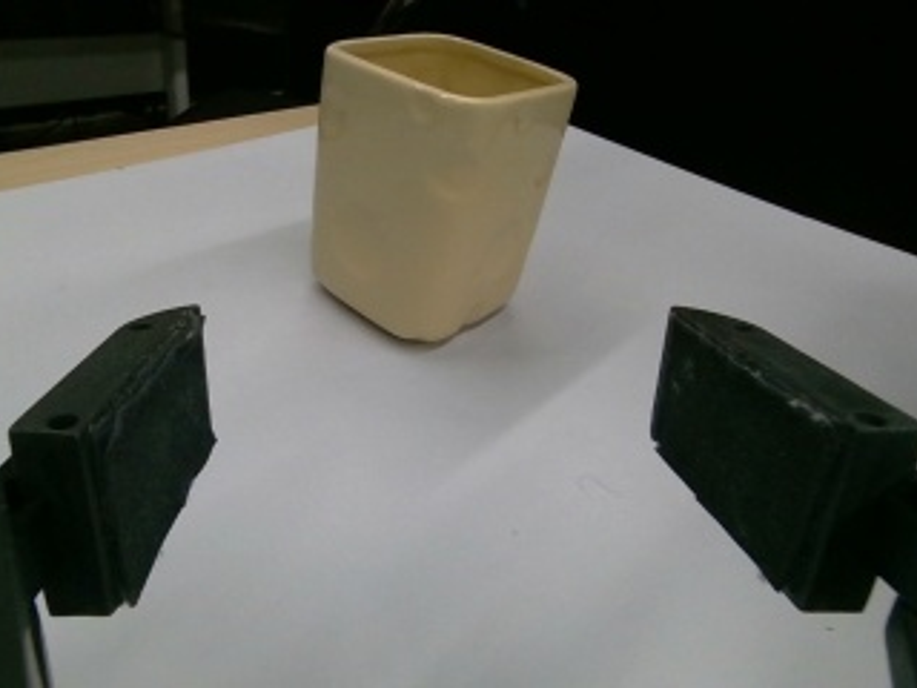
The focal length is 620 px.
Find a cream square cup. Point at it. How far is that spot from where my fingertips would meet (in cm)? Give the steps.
Where the fingertips would meet: pixel (448, 355), depth ~ 11.2 cm
Cream square cup: pixel (445, 113), depth ~ 21.2 cm
Forward = object depth - fingertip depth = 21.2 - 11.2 = 10.0 cm
Right of the fingertips ~ 0.8 cm
Down from the fingertips ~ -8.1 cm
Total distance = sqrt(forward**2 + right**2 + down**2) = sqrt(10.0**2 + 0.8**2 + (-8.1)**2) = 12.9 cm
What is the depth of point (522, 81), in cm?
26.8
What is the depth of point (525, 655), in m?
0.176
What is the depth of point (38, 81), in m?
1.428
